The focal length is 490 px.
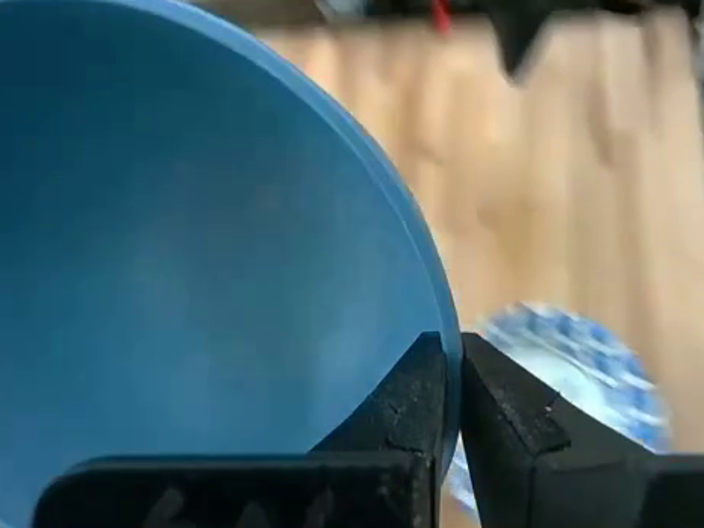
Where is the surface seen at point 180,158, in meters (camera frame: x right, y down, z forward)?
(-0.044, -0.027, 0.132)

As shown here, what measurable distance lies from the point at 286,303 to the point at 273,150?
0.045 metres

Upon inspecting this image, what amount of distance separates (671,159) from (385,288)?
50.3 cm

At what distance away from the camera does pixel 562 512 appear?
0.048 meters

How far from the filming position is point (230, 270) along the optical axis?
14.8 centimetres

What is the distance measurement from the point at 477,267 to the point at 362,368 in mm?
372

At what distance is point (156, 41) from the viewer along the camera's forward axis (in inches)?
4.23

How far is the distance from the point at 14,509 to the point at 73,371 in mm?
41

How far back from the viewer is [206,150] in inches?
5.06

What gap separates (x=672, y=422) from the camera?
394mm

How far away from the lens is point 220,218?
140 mm

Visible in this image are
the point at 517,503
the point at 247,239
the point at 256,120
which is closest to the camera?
the point at 517,503

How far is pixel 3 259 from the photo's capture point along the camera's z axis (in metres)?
0.149

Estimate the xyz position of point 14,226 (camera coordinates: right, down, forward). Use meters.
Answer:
(-0.093, -0.010, 0.146)

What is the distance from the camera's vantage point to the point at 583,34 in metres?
0.568

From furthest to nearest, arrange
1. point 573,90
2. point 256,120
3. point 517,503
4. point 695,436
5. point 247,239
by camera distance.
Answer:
point 573,90
point 695,436
point 247,239
point 256,120
point 517,503

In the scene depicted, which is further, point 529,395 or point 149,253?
point 149,253

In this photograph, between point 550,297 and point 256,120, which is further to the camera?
point 550,297

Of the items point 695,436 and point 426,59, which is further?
point 426,59

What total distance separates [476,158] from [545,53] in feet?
0.560

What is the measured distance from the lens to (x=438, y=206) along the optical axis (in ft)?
1.700

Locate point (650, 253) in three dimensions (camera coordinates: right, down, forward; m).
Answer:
(0.292, -0.011, 0.450)

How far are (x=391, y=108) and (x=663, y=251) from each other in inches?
13.30
